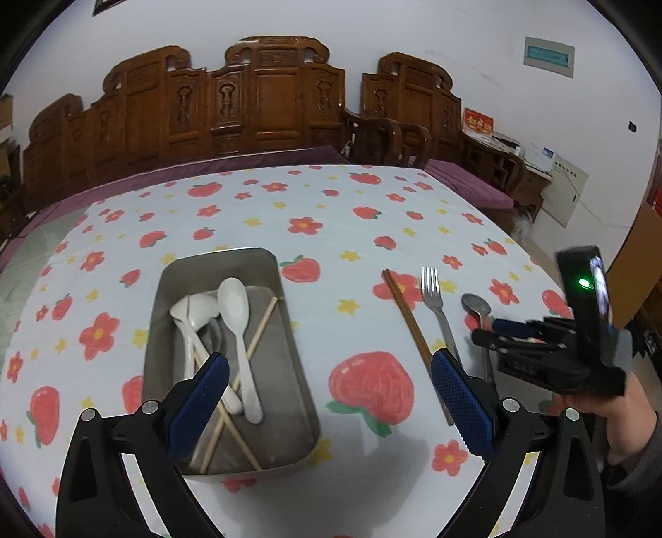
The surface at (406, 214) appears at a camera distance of 0.469 meters.
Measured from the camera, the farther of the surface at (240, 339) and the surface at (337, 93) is the surface at (337, 93).
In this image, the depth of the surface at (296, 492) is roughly 0.140 meters.
